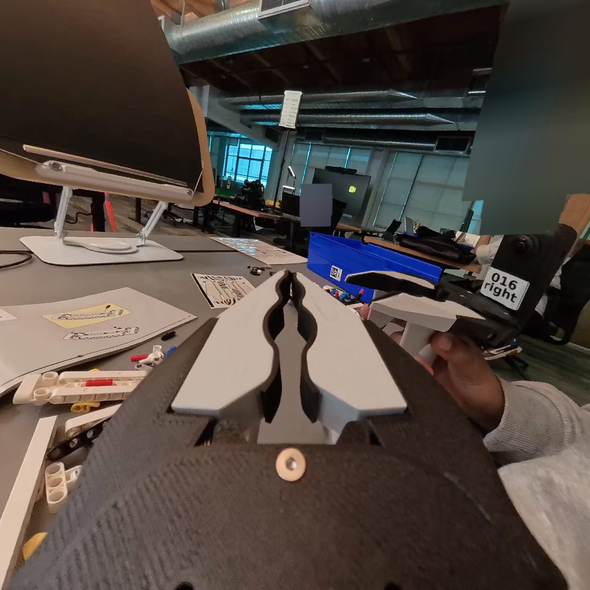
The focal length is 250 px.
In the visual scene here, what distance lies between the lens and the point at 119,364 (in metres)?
0.223

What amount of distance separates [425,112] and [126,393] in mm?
6017

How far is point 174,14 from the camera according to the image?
3774 mm

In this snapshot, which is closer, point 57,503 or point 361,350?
point 361,350

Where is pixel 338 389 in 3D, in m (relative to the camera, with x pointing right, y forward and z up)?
(0.012, 0.069, -0.026)

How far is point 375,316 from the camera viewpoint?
0.243 m

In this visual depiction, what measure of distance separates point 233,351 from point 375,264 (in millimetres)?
478

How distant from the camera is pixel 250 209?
2.731 meters

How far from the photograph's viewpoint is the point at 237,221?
8.782ft

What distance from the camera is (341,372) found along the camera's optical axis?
75 mm

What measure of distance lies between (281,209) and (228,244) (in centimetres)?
340.6

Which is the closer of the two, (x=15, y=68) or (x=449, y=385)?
(x=449, y=385)

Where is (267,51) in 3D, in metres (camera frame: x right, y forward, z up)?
(-0.463, 4.205, 4.115)

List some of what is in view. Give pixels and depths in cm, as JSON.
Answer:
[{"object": "blue bin", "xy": [368, 258], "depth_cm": 52.9}, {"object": "sticker sheet", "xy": [223, 288], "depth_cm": 44.0}, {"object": "white stand", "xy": [101, 251], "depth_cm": 45.9}, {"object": "open instruction booklet", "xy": [88, 322], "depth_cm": 26.1}, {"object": "red pin", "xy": [101, 382], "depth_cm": 18.2}]

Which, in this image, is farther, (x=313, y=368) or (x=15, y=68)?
(x=15, y=68)

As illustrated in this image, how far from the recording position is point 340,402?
0.066 metres

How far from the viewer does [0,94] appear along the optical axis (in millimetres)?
295

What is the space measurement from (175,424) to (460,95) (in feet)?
17.229
